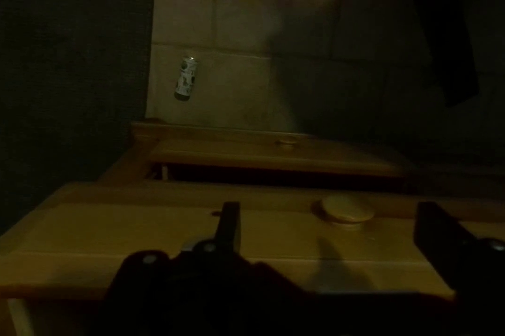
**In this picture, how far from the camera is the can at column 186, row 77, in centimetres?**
83.1 centimetres

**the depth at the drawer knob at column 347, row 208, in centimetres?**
28.1 centimetres

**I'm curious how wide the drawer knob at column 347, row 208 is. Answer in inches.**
1.6 inches

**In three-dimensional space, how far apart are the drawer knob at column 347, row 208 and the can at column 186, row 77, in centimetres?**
65.9 centimetres

